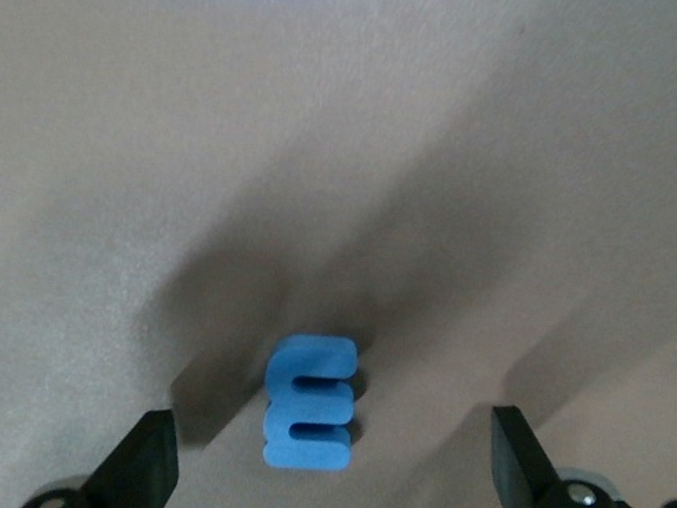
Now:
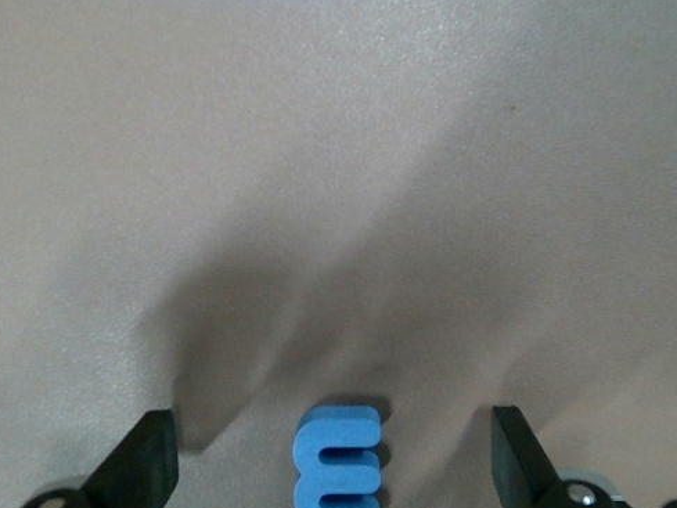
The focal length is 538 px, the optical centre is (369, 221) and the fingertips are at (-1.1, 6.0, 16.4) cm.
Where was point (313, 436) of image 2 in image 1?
[286, 364]
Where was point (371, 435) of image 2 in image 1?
[347, 366]
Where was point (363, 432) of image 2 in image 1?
[338, 362]
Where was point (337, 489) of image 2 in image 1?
[308, 418]
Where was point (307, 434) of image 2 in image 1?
[280, 361]
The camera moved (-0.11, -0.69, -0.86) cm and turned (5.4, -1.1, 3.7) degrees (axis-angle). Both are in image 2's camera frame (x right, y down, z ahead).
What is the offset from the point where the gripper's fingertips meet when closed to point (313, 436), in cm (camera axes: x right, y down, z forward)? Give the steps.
In image 1: (286, 364)
Lens distortion: small, but the shift is too small to rely on once the turn is undone
Estimated depth: about 14.7 cm
Right of the camera = (x - centre x) * depth / focal length = (313 - 369) * 14.7 / 538 = -1.5 cm
Down from the camera = (y - centre y) * depth / focal length = (436 - 221) * 14.7 / 538 = 5.9 cm
From the fingertips = (right, down, depth) - fingertips = (-1.5, 5.9, 14.7) - (-1.1, 6.0, 16.4) = (-0.4, -0.1, -1.7) cm
Is that point where the fingertips would close? yes
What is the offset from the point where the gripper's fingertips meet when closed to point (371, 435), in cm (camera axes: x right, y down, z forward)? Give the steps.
In image 1: (347, 366)
Lens distortion: small, but the shift is too small to rely on once the turn is undone
Estimated depth: about 14.6 cm
Right of the camera = (x - centre x) * depth / focal length = (371 - 369) * 14.6 / 538 = 0.1 cm
Down from the camera = (y - centre y) * depth / focal length = (435 - 221) * 14.6 / 538 = 5.8 cm
From the fingertips = (right, down, depth) - fingertips = (0.1, 5.8, 14.6) - (-1.1, 6.0, 16.4) = (1.2, -0.2, -1.8) cm
Is that point where the fingertips would close? yes
